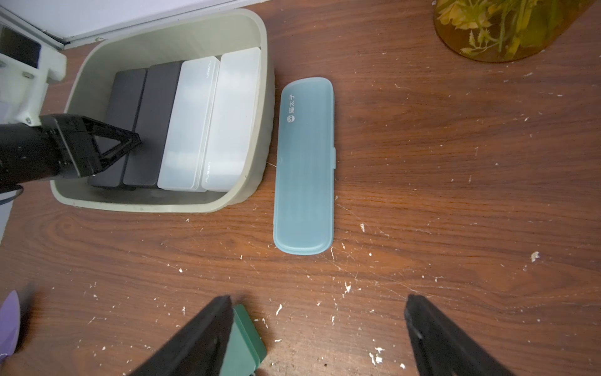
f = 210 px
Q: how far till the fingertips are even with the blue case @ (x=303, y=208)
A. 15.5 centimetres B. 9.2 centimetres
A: A. 15.5 centimetres
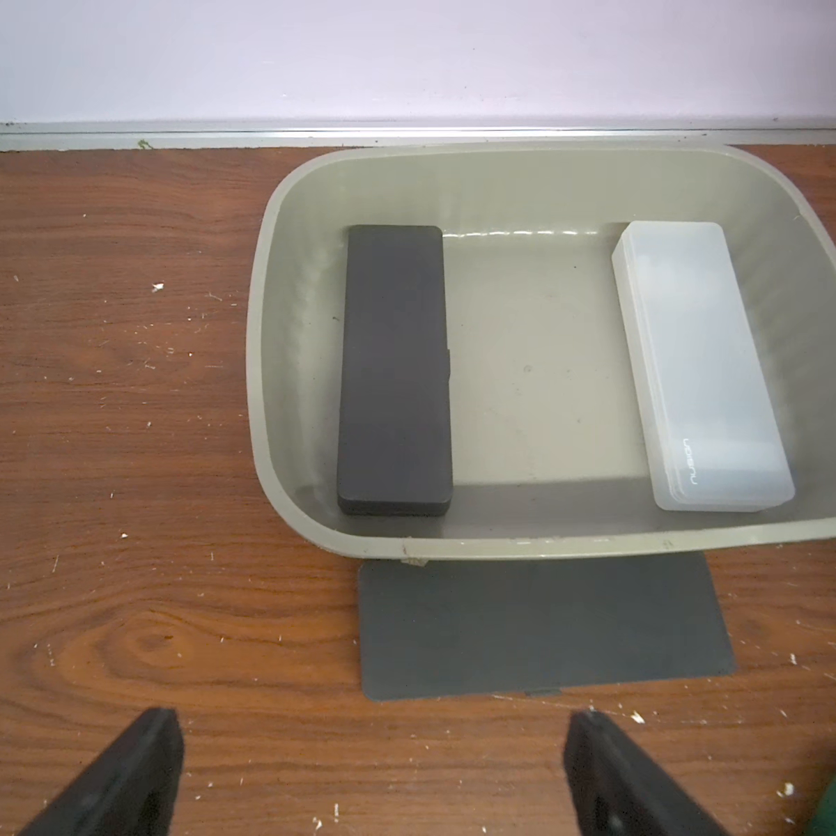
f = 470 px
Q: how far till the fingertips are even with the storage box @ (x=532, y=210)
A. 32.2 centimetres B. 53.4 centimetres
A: A. 32.2 centimetres
